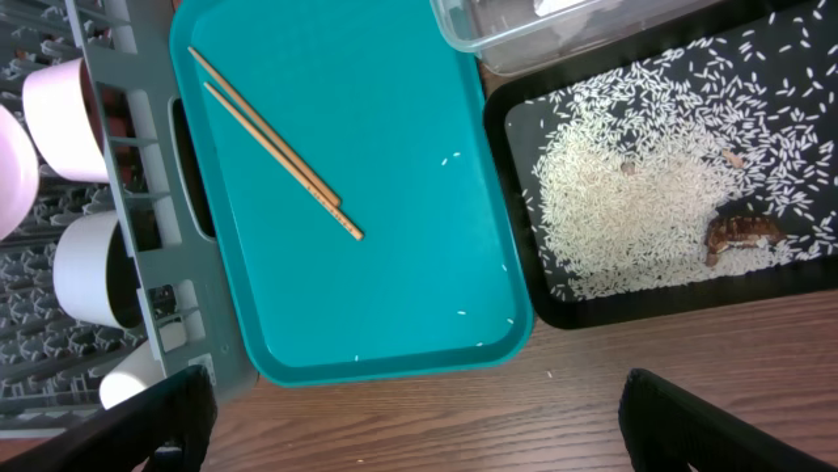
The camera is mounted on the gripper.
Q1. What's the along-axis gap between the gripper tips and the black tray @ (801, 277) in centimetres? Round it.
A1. 17

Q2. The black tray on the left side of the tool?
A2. no

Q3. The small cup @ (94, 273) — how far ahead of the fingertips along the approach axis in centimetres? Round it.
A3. 23

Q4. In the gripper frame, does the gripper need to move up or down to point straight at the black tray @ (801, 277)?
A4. down

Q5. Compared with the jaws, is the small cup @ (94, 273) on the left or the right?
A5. left

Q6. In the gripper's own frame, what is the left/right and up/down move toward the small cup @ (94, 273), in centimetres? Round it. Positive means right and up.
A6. [-27, -10]

